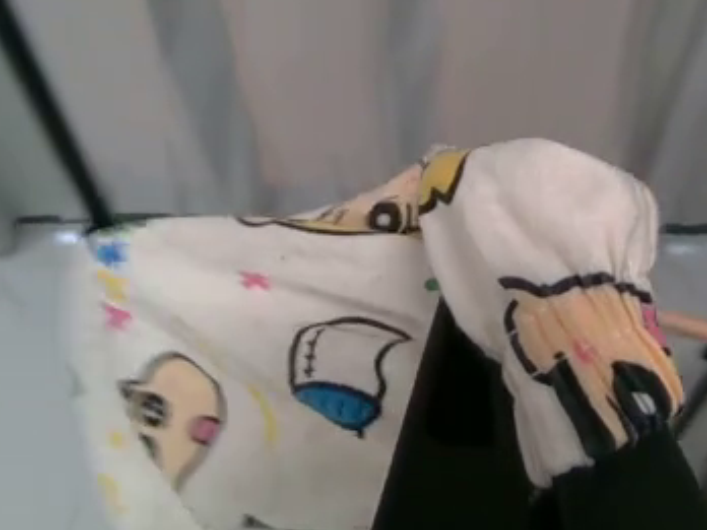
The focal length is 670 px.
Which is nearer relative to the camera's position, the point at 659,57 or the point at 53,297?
the point at 659,57

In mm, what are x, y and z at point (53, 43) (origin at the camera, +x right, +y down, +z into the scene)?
(-548, -412, 1308)

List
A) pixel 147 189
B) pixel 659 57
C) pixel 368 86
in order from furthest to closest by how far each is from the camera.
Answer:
1. pixel 147 189
2. pixel 368 86
3. pixel 659 57

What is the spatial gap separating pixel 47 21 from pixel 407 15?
25.61 inches

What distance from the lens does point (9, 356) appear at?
143.3 cm

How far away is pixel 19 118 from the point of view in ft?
4.71

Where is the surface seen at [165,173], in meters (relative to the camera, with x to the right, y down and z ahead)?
(-0.410, -0.204, 1.547)

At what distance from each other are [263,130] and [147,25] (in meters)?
0.31

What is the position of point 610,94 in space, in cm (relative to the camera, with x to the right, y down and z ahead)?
(52.8, -35.1, 129.1)

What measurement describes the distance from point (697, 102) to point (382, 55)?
2.027 ft

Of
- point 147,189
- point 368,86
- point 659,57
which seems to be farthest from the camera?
point 147,189

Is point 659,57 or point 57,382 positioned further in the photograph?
point 57,382

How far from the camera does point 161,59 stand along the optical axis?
50.53 inches

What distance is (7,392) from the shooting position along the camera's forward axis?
1.38 meters

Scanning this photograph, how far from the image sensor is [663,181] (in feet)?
4.34

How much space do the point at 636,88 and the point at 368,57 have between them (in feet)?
1.77

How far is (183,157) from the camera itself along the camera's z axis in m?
1.49

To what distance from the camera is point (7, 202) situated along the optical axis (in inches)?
63.08

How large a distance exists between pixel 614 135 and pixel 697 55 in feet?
0.78

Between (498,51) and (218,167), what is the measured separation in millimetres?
637

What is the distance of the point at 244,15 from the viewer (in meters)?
1.26

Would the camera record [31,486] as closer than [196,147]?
Yes

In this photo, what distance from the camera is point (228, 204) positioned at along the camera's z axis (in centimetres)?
151.4
